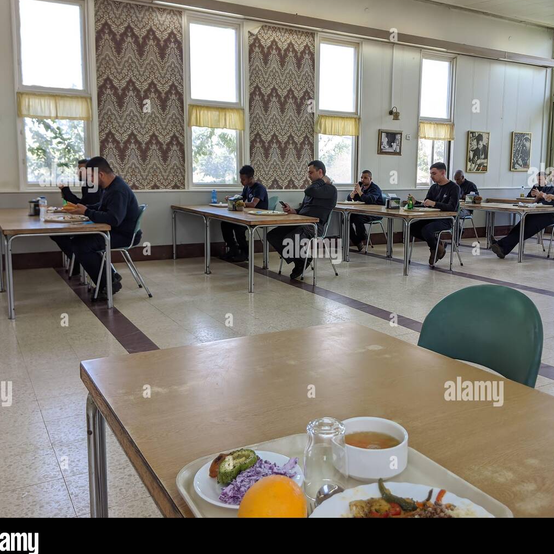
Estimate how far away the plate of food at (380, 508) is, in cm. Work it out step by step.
Edge pixels: (309, 514), (491, 514)
Real size ≈ 26.8 cm
Size in pixels = 491 - 309 = 182 px
Focal length ≈ 580 px
Depth = focal length * real size / size in pixels = 580 * 26.8 / 182 = 85.4 cm
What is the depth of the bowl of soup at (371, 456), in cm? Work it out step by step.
Edge pixels: (345, 449), (408, 449)
Real size ≈ 10.7 cm
Size in pixels = 408 - 345 = 63 px
Depth = focal length * real size / size in pixels = 580 * 10.7 / 63 = 98.5 cm
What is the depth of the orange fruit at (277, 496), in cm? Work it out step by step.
Edge pixels: (239, 506), (307, 506)
Real size ≈ 9.5 cm
Size in pixels = 307 - 239 = 68 px
Depth = focal length * real size / size in pixels = 580 * 9.5 / 68 = 81.0 cm
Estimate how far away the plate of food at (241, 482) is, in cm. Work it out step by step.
Edge pixels: (198, 495), (297, 459)
Real size ≈ 17.2 cm
Size in pixels = sqrt((297 - 198)^2 + (495 - 459)^2) = 105 px
Depth = focal length * real size / size in pixels = 580 * 17.2 / 105 = 95.0 cm
